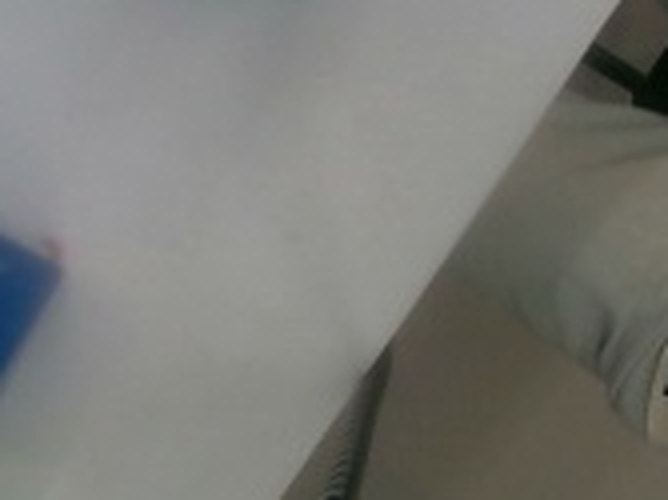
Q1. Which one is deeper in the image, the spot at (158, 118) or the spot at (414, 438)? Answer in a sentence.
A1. Of the spot at (414, 438) and the spot at (158, 118), the one sitting further away is the spot at (414, 438).

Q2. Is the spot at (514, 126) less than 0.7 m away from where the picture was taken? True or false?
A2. true

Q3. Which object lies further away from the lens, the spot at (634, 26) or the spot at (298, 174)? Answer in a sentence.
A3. As for the spot at (634, 26) and the spot at (298, 174), the farther away is the spot at (634, 26).

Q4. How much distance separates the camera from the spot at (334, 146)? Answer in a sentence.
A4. The camera sees the spot at (334, 146) at a depth of 0.359 m.

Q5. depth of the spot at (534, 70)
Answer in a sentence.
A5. The photo places the spot at (534, 70) at a depth of 0.357 m.

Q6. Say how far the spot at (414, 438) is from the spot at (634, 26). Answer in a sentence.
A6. Going straight from the spot at (414, 438) to the spot at (634, 26) covers 0.586 m.

